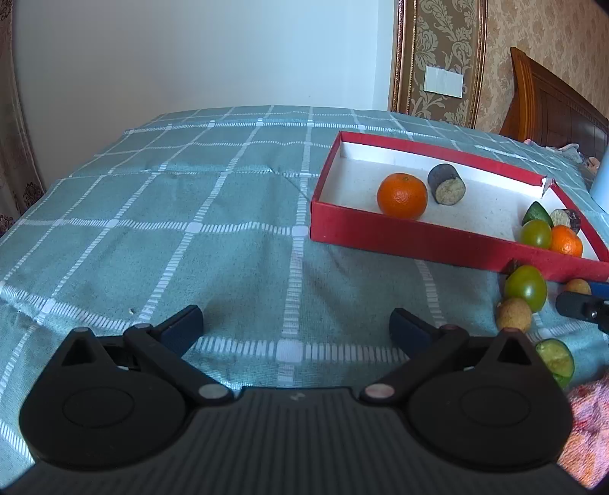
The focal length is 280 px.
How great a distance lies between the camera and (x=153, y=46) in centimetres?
59.7

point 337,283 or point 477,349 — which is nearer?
point 477,349

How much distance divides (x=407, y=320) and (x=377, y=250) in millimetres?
89

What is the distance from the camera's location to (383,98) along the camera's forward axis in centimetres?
79.1

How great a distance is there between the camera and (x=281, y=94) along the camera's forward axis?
2.564 feet

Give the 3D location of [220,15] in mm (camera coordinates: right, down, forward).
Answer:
(-216, -640, 593)

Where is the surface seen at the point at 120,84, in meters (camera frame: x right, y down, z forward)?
(-0.528, -0.470, 0.635)

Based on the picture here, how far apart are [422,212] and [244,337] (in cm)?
17.2

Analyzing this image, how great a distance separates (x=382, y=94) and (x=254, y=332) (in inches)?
34.27

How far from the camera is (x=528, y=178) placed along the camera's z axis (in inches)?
11.39

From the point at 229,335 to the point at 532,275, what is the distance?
0.197 metres

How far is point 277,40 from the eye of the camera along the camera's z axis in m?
0.677

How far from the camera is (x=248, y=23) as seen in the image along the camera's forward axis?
626 millimetres

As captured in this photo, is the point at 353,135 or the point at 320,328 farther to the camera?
the point at 353,135

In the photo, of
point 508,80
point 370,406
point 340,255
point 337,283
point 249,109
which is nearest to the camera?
point 370,406

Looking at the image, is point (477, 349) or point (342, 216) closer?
point (477, 349)

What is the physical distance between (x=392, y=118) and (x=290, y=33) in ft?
1.399

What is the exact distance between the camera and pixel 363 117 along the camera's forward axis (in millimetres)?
537

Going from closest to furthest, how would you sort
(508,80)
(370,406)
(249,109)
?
(370,406) < (249,109) < (508,80)

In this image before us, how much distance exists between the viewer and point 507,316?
13.3 cm

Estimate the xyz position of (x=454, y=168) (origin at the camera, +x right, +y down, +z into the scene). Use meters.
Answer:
(0.159, -0.073, 0.250)

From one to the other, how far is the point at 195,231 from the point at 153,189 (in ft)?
0.345

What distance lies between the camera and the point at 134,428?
1.67 inches
